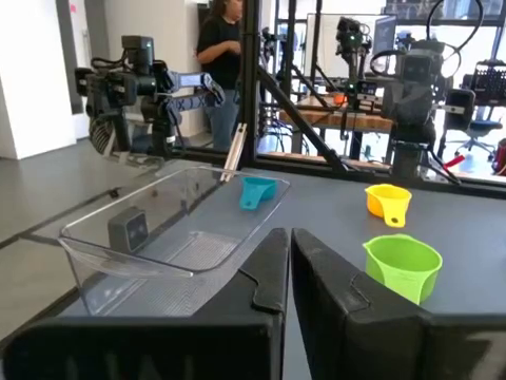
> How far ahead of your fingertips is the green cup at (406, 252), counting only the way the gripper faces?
Approximately 27.6 centimeters.
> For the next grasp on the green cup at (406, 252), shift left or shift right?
Right.
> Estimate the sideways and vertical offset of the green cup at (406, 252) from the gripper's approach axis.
Right by 16.7 centimeters and down by 16.5 centimeters.
